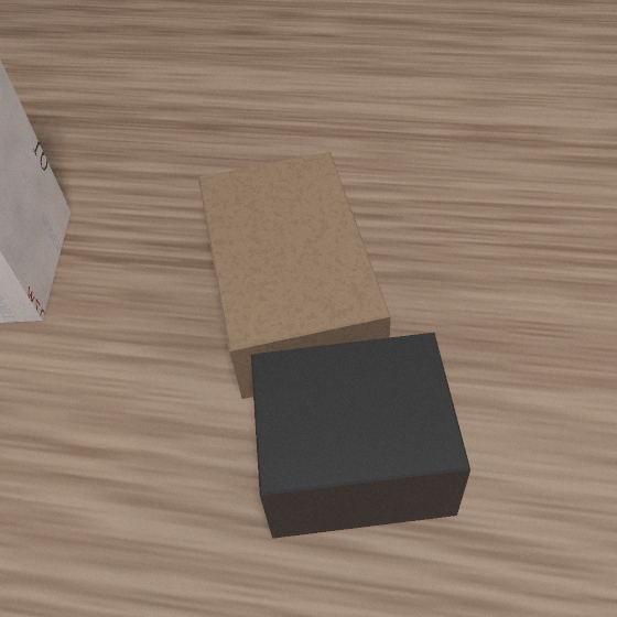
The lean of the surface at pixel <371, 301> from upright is 90°.
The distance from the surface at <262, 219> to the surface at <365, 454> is 13.0 cm.
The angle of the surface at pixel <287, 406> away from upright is 90°.
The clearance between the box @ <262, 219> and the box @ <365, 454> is 0.7 cm.
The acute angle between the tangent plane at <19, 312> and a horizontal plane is 90°.
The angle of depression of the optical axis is 53°.
